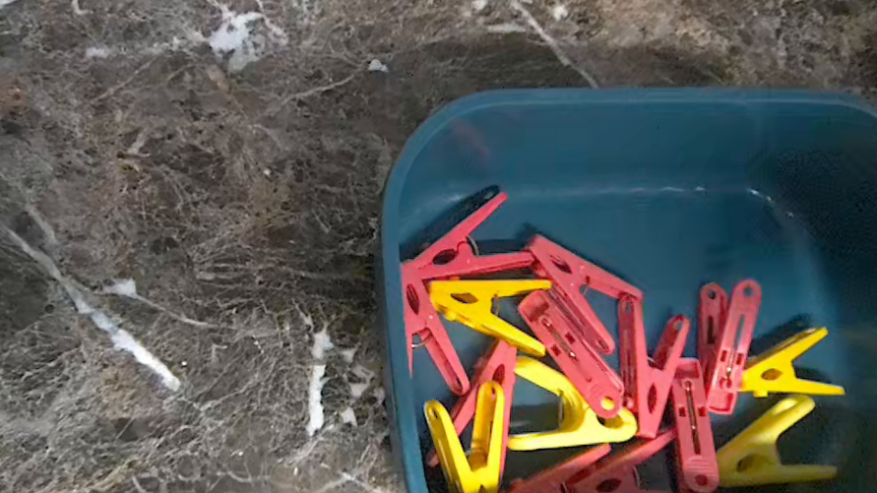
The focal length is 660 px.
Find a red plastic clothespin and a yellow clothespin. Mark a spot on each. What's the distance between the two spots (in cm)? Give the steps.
Red plastic clothespin: at (724, 316), depth ≈ 29.8 cm
Yellow clothespin: at (750, 456), depth ≈ 29.0 cm
Gap in the image plane ≈ 5.8 cm
Depth gap = 29.8 − 29.0 = 0.8 cm
Straight-line distance = √(gap in the image plane² + depth gap²) = √(5.8² + 0.8²) = 5.9 cm
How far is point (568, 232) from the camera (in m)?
0.302
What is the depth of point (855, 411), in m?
0.309
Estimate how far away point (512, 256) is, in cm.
28.3
